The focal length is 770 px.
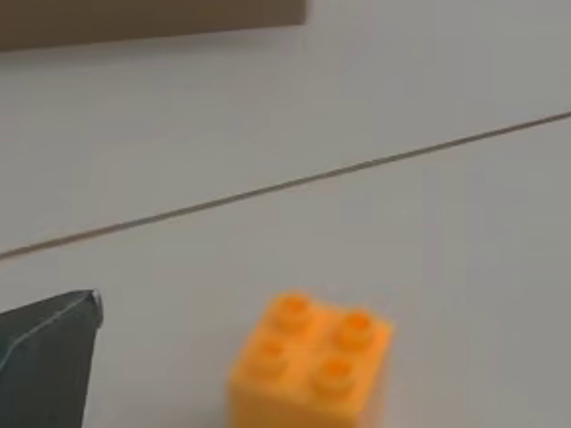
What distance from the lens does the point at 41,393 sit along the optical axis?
77 millimetres

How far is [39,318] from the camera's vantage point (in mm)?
82

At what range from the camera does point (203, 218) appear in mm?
255

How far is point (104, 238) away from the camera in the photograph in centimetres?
24.5

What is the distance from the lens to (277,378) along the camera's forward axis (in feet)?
0.534

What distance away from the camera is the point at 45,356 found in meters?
0.079

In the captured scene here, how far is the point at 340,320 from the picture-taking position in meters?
0.176

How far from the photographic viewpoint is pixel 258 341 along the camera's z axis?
17.1cm
